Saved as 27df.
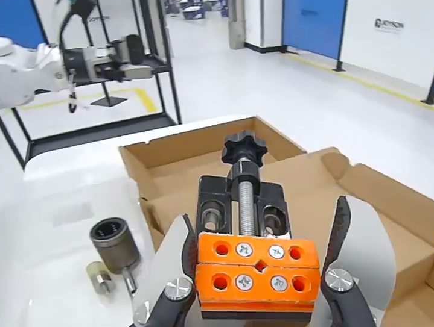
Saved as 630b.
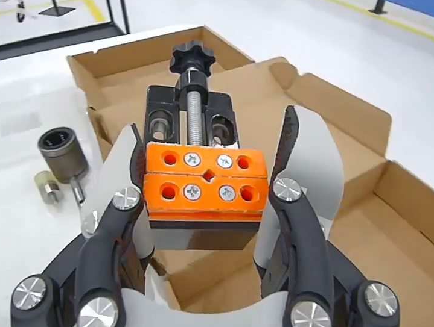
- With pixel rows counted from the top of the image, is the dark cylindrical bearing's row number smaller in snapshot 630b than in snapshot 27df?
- Yes
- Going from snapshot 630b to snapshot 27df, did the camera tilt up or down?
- Up
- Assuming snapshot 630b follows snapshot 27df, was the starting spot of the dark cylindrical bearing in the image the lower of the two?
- Yes
